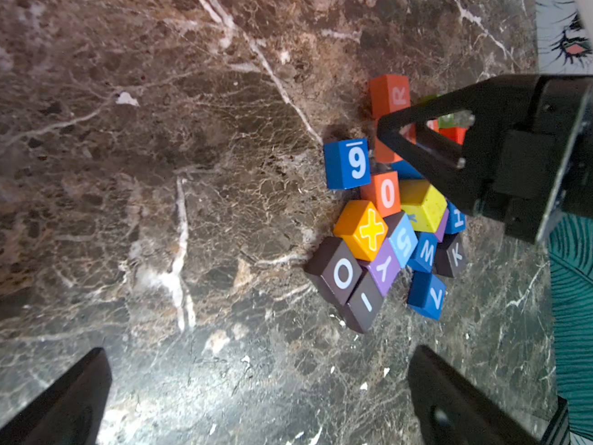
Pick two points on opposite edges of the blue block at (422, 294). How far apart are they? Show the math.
Real size ~ 3.3 cm
Edges: (409, 291), (444, 299)
Size in the image = sqrt((444 - 409)**2 + (299 - 291)**2) = 36 px
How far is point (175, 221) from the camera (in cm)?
15.0
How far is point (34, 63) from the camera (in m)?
0.12
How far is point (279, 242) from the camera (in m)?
0.19
